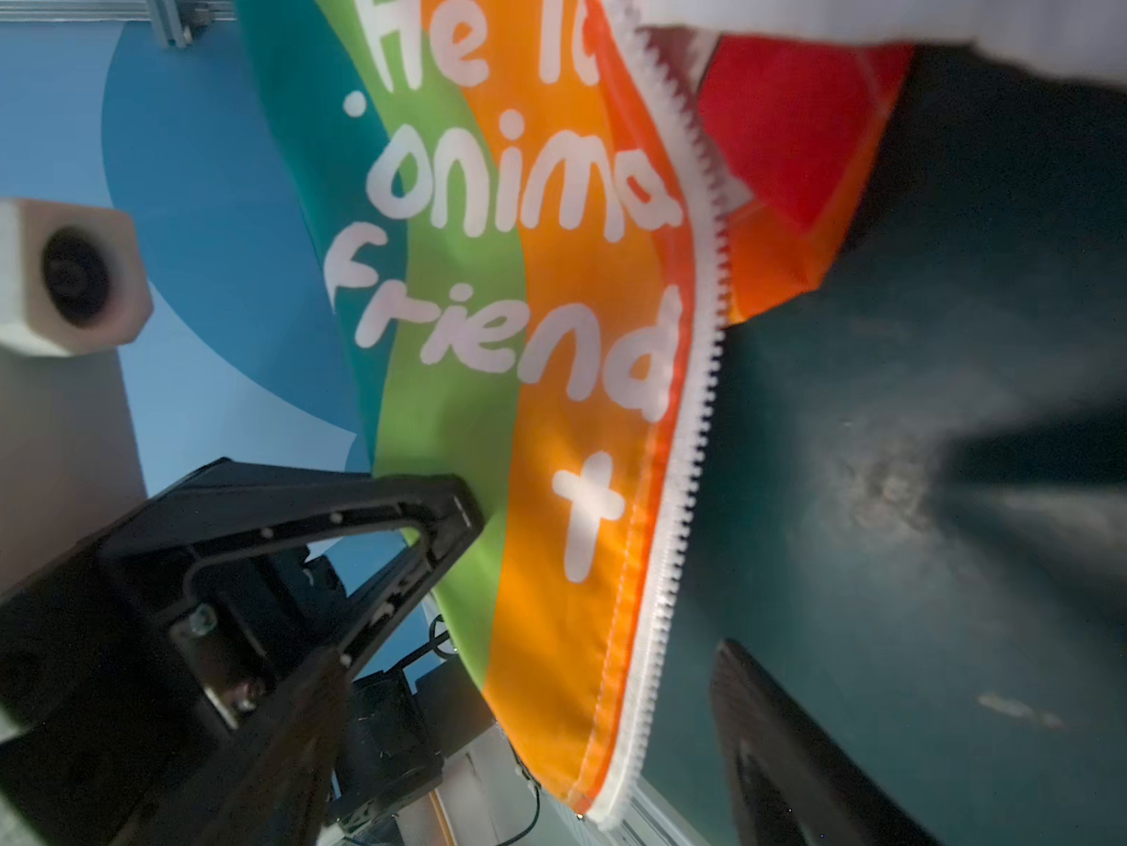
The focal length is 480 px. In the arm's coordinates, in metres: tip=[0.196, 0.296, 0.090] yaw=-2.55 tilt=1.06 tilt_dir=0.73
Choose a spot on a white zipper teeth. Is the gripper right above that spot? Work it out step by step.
White zipper teeth: pixel (666, 99)
Where the gripper would land: (660, 577)
Offset right in the picture ~ -0.036 m
Offset up in the picture ~ 0.087 m
Picture right, in the arm's axes = (cos(yaw), sin(yaw)) = (cos(-2.55), sin(-2.55)) = (-0.830, -0.558)
Picture up, in the arm's axes = (-sin(yaw), cos(yaw)) = (0.558, -0.830)
Move = offset right * picture right + offset up * picture up = -0.036 * (-0.830, -0.558) + 0.087 * (0.558, -0.830) = (0.078, -0.052) m
Target = tip + move = (0.196, 0.296) + (0.078, -0.052) = (0.274, 0.244) m
Length of the move = sqrt(0.078**2 + (-0.052)**2) = 0.094 m
Lined up (within 0.02 m)? 0.094 >= 0.02, so no
